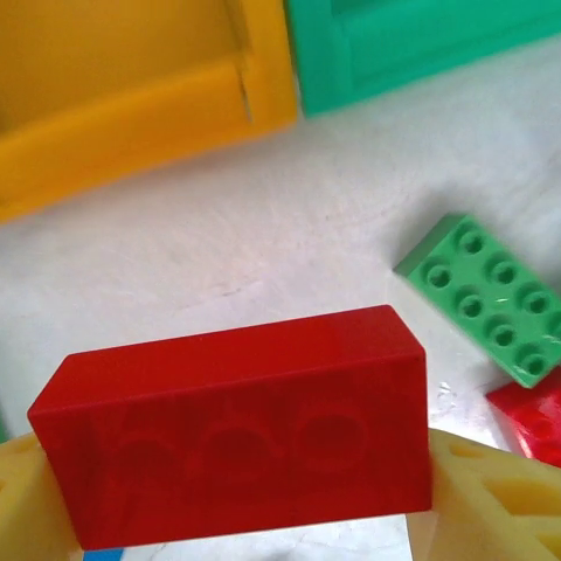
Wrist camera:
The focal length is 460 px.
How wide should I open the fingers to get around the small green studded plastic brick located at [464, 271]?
About 1.2 in.
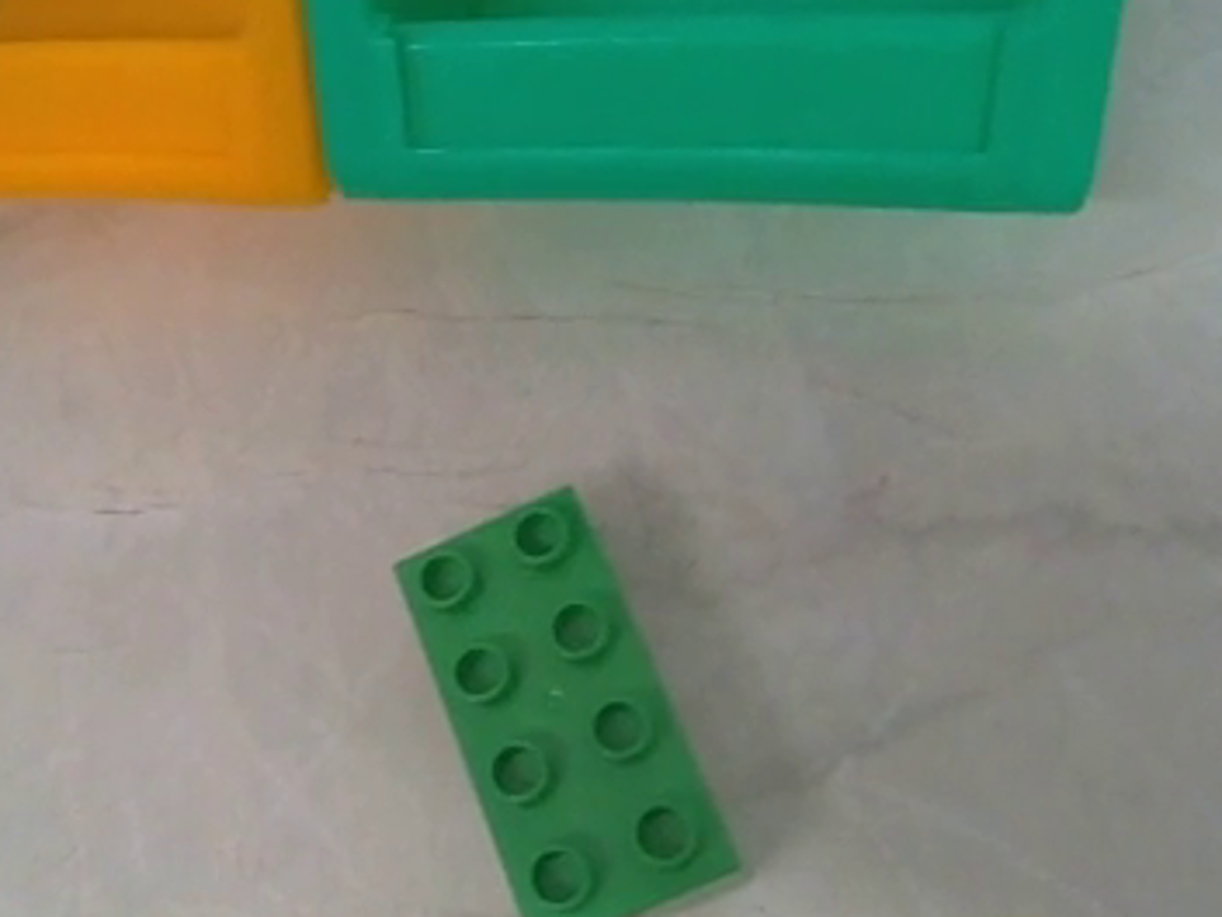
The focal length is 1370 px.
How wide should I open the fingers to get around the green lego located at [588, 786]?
About 1.2 in.
